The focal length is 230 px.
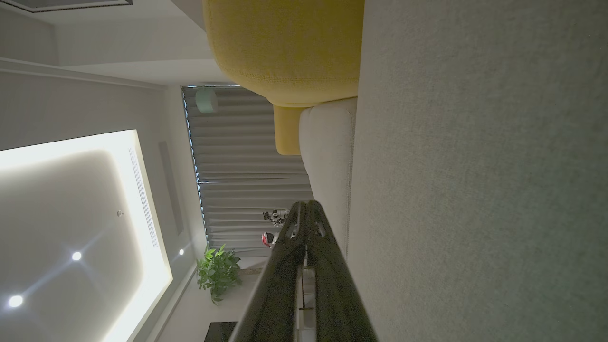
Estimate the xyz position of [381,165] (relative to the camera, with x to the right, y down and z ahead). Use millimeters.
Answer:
(90, -29, 274)

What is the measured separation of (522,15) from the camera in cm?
10.8

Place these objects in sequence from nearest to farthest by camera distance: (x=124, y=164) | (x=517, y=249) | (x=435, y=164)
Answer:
1. (x=517, y=249)
2. (x=435, y=164)
3. (x=124, y=164)

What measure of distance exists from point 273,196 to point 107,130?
2.412 meters

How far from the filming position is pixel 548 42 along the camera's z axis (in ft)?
0.321

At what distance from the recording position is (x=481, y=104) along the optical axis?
0.135 metres

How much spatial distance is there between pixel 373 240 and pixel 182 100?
4.019 m

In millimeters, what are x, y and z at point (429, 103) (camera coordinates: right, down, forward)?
(98, -68, 182)

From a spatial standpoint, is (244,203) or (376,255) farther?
(244,203)

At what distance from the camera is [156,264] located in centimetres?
329.0

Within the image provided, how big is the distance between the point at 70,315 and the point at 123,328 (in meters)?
0.853

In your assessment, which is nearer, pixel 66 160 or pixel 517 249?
pixel 517 249

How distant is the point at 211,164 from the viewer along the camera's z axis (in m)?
3.882

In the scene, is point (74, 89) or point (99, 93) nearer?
point (74, 89)

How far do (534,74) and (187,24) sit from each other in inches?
80.61

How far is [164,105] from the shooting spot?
3509 millimetres

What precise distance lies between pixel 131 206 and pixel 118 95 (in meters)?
1.284

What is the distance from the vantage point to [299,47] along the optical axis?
473mm

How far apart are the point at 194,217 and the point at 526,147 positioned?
453.3 centimetres

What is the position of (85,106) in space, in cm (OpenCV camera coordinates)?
(-206.0, -79.2, 212.8)

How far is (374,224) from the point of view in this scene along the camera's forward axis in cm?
30.3

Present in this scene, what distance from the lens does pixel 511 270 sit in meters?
0.123

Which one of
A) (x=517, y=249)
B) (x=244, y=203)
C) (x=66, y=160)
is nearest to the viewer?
(x=517, y=249)
